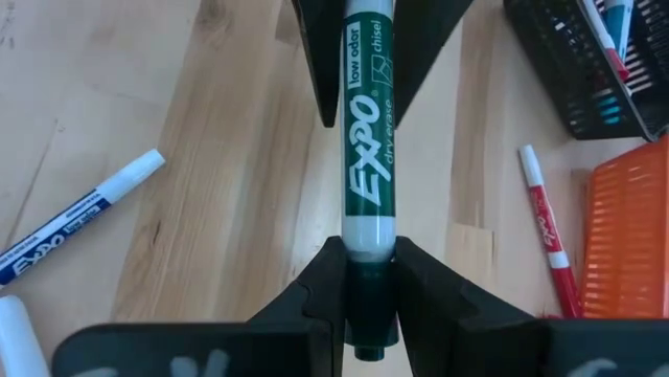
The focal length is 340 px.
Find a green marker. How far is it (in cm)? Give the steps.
Position in the image: (368, 101)
Edges: (342, 180), (393, 180)
Size in pixels = 393 - 342 = 51 px
True size: about 1.5 cm
Depth = focal length * true size / size in pixels = 340 * 1.5 / 51 = 10.0 cm
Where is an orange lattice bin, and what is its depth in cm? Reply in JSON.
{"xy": [625, 270], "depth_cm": 22.0}
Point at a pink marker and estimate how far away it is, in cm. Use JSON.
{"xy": [558, 260], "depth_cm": 23.6}
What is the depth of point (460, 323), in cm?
5.8
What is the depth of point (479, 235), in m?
0.228
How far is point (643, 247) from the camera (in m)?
0.214
